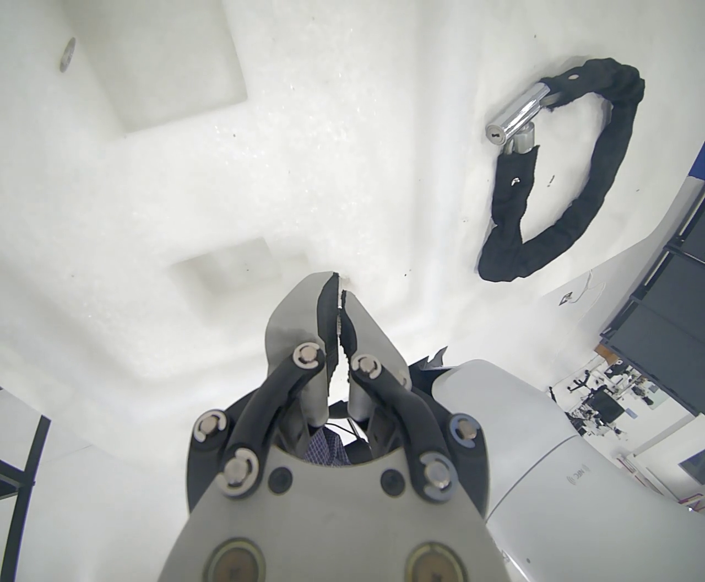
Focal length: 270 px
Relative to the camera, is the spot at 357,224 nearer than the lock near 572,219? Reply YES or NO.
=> YES
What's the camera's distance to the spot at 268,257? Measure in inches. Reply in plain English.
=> From the lens, the spot at 268,257 is about 6.8 inches away.
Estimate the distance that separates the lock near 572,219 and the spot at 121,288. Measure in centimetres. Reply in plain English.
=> Straight-line distance, the lock near 572,219 to the spot at 121,288: 43.1 centimetres.
